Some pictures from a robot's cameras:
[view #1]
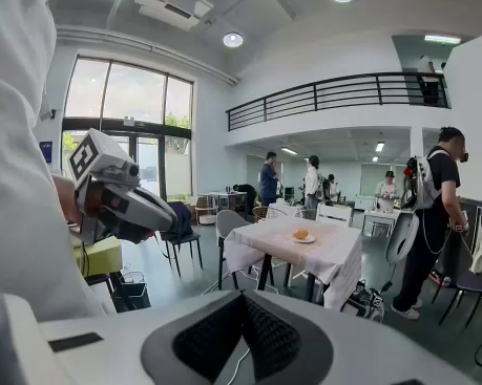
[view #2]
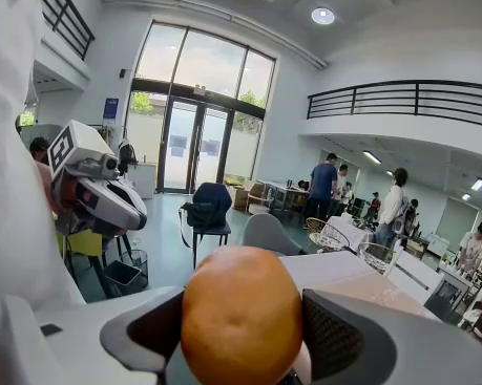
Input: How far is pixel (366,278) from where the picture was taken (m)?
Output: around 0.56 metres
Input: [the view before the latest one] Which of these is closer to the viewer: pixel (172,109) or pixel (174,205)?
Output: pixel (174,205)
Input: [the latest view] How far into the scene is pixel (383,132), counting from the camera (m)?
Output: around 2.42 metres
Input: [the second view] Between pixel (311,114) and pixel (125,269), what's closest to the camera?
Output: pixel (125,269)
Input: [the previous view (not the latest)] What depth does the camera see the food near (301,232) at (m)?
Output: around 0.83 metres
